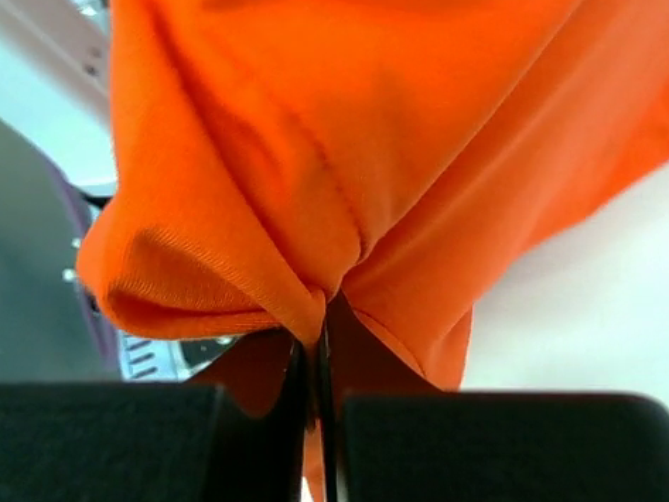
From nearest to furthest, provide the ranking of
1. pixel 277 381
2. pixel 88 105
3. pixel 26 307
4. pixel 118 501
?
pixel 118 501
pixel 277 381
pixel 88 105
pixel 26 307

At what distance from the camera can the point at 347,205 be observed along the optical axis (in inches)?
4.63

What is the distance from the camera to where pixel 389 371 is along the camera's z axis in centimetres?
8.7

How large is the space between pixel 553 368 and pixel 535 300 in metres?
0.048

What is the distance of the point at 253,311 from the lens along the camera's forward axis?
10.7 centimetres

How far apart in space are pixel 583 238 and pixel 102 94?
34.1cm

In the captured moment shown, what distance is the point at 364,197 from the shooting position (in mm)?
119

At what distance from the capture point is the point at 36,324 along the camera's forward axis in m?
0.439

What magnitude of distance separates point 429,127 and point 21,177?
0.479 m

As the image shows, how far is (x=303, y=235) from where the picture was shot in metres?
0.110

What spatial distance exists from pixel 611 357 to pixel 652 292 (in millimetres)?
57

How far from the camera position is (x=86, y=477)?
0.104 ft

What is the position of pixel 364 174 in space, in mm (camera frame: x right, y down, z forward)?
(6, -16, 118)

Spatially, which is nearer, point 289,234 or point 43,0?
point 289,234

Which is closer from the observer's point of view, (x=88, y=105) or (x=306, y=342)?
(x=306, y=342)

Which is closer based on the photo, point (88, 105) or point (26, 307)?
point (88, 105)

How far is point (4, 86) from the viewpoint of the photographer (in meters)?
0.240

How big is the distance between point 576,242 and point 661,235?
0.197 feet

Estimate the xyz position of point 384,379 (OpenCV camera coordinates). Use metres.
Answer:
(0.007, 0.019, 0.083)

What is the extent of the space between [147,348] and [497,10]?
36.3 centimetres

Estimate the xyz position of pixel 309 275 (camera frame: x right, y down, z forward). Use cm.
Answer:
(-0.5, 0.5, 11.3)

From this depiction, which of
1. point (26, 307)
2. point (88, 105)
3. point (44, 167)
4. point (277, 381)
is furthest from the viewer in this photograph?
point (44, 167)

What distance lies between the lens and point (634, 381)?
14.75 inches
